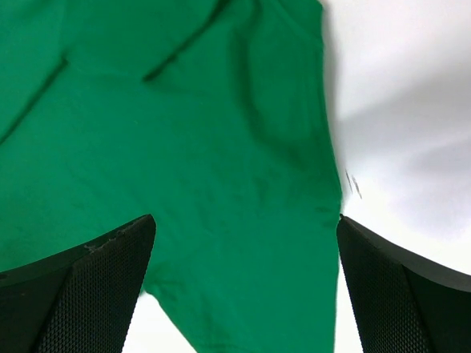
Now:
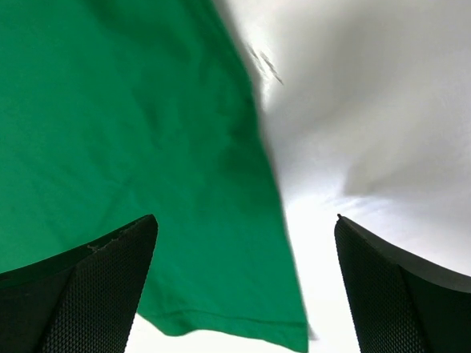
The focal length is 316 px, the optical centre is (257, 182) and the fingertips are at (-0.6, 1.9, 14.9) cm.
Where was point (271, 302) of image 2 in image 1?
[307, 350]
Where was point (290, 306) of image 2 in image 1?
out of view
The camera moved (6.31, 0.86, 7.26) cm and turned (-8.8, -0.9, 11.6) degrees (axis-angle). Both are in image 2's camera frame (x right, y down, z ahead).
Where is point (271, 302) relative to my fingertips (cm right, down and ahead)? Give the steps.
In image 1: (307, 350)
Lens distortion: small
With the camera's turn undone = (307, 350) rotated by (8.8, 0.9, -11.6) degrees = (335, 280)
Shift in x = 335 − 271 = 64 px
Pixels from centre = 335 − 257 = 78 px
Depth = (focal length × move right − pixels from centre × move ahead) ÷ shift = (316 × 6.31 − 78 × 7.26) ÷ 64 = (1993.96 − 566.28) ÷ 64 = 1427.68 ÷ 64 = 22.3 cm
Right of the camera = (x − centre x) × depth ÷ focal length = (271 − 257) × 22.3 ÷ 316 = 1.0 cm
Down from the camera = (y − centre y) × depth ÷ focal length = (302 − 182) × 22.3 ÷ 316 = 8.5 cm
From the fingertips = (right, down, depth) − fingertips = (1.0, 8.5, 22.3) − (-0.6, 1.9, 14.9) = (1.6, 6.6, 7.4) cm
If I closed now, would that point be between the fingertips? no
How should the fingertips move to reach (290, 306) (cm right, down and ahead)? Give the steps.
In image 1: out of view, so can't triangulate
Depth ≈ 21.3 cm
Right of the camera ≈ 2.3 cm
Down from the camera ≈ 8.5 cm
From the fingertips = (right, down, depth) − fingertips = (2.3, 8.5, 21.3) − (-0.6, 1.9, 14.9) = (2.9, 6.6, 6.4) cm
If I closed now, would that point be between the fingertips? no
